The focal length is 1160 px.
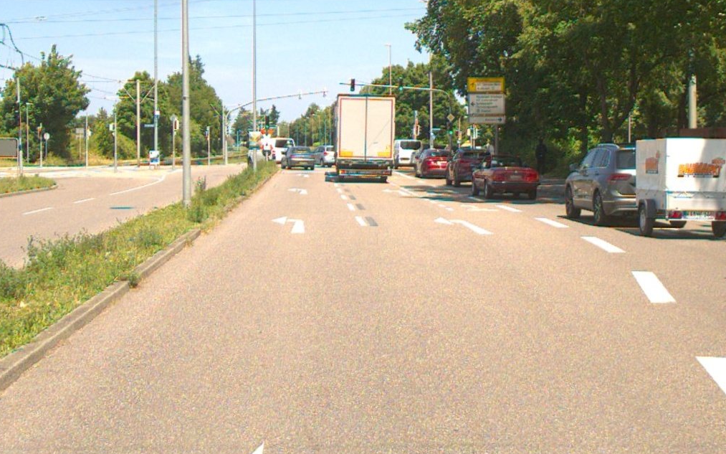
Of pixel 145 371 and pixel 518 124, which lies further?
pixel 518 124

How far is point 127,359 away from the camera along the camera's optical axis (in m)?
8.51

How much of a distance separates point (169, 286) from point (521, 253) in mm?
5948

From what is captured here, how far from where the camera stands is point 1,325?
9168mm

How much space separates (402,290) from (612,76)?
137 ft

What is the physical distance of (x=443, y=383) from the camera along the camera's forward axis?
24.9ft

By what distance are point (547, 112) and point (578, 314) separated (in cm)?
5381

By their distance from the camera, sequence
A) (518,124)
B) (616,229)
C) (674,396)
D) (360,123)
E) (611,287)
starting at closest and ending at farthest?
(674,396) < (611,287) < (616,229) < (360,123) < (518,124)

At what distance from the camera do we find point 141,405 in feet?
23.1

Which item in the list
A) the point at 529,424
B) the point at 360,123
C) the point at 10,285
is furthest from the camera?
the point at 360,123

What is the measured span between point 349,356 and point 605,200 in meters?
15.8

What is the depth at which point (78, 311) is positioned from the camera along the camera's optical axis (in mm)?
10243

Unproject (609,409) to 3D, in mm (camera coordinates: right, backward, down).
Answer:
(1468, -7001, 1027)

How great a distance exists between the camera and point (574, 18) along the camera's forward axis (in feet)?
163

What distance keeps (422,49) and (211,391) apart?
62.5 metres

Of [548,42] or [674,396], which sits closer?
[674,396]

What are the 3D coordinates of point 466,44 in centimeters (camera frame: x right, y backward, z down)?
(659, -7268, -1096)

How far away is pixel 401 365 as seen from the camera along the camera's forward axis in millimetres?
8264

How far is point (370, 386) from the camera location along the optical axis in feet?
24.6

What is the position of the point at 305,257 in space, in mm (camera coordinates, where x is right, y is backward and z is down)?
(-810, -16332, 397)

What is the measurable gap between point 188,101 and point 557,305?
618 inches

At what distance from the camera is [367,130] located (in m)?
51.0

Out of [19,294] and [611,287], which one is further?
[611,287]
